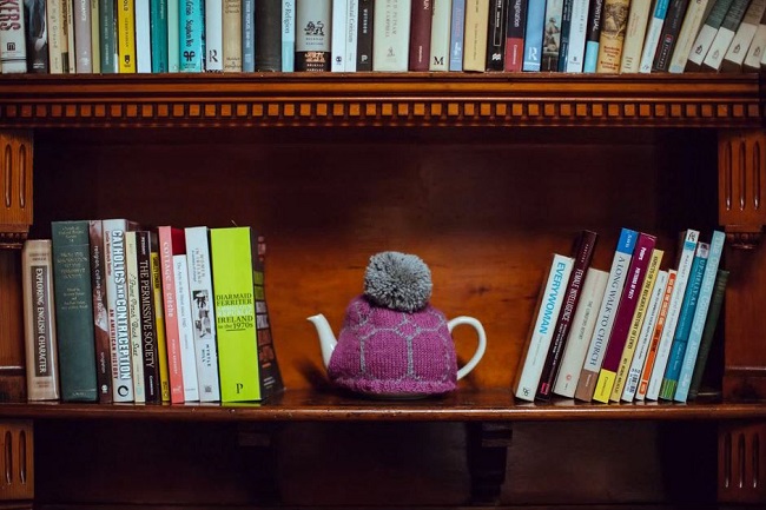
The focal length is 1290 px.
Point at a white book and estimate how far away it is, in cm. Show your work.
Position in the image: (117, 309)
Edges: (114, 219), (121, 401)
Size in the image = sqrt((121 - 114)^2 + (401 - 219)^2) = 182 px
Real size: about 23.7 cm
Distance = focal length * real size / size in the image = 1290 * 23.7 / 182 = 168.0 cm
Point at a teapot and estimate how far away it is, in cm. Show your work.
Position in the image: (396, 335)
Edges: (311, 316), (474, 365)
Size in the image = sqrt((474 - 311)^2 + (365 - 316)^2) = 170 px
Real size: about 22.2 cm
Distance = focal length * real size / size in the image = 1290 * 22.2 / 170 = 168.5 cm
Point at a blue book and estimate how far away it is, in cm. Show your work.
Position in the image: (700, 316)
Edges: (679, 401), (720, 231)
Size in the image = sqrt((720 - 679)^2 + (401 - 231)^2) = 175 px
Real size: about 22.9 cm
Distance = focal length * real size / size in the image = 1290 * 22.9 / 175 = 168.8 cm
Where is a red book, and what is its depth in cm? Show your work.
Position in the image: (169, 302)
Edges: (169, 226), (176, 403)
Size in the image = sqrt((176 - 169)^2 + (403 - 226)^2) = 177 px
Real size: about 23.2 cm
Distance = focal length * real size / size in the image = 1290 * 23.2 / 177 = 169.1 cm
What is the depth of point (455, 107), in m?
1.633
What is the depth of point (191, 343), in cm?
169.2
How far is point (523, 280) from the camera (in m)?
1.845
